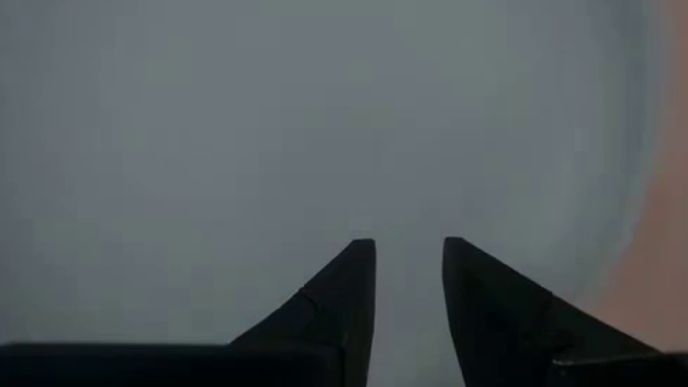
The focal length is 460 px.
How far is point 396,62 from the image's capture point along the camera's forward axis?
0.14 metres

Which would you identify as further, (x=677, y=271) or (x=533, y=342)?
(x=677, y=271)

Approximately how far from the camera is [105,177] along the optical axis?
13.8 cm

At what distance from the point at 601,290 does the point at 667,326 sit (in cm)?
2.7

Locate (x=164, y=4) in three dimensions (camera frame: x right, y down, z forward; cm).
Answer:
(-5.3, -5.6, 13.7)

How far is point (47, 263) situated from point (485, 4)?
150 millimetres

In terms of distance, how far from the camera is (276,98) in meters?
0.14

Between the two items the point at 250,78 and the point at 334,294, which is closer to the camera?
the point at 334,294

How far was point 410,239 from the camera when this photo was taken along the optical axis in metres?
0.14

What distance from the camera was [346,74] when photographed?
0.449ft

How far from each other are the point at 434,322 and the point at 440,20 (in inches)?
3.62

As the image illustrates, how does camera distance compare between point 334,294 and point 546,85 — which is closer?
point 334,294

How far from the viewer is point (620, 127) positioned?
0.450ft

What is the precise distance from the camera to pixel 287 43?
0.14 m

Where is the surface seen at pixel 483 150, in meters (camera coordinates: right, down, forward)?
(0.043, -0.013, 0.137)

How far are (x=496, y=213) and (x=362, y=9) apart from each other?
0.241 feet

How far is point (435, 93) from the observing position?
13.7 centimetres

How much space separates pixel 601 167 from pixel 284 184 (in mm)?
97

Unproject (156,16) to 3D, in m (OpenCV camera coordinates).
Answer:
(-0.055, -0.052, 0.137)

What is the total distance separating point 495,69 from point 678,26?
0.207 ft

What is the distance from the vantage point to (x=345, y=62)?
13.7cm
